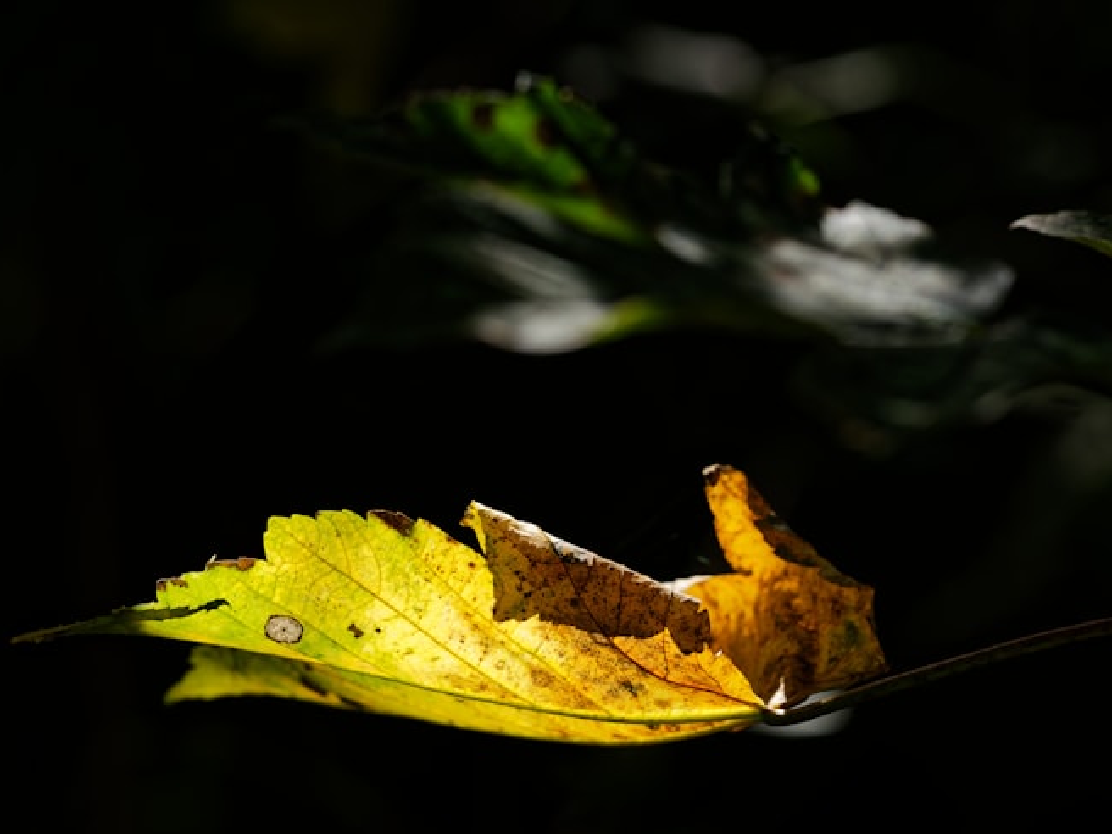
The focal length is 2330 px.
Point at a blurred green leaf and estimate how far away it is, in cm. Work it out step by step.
Position in the image: (634, 239)
Endpoints: (319, 127), (1006, 290)
Size in pixels = √((1006 − 319)² + (290 − 127)²) = 706 px
Actual size ≈ 9.5 cm
Depth = focal length × actual size / size in pixels = 2330 × 9.5 / 706 = 31.4 cm
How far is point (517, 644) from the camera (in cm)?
22.5
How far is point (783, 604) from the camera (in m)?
0.24
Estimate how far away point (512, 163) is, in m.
0.31
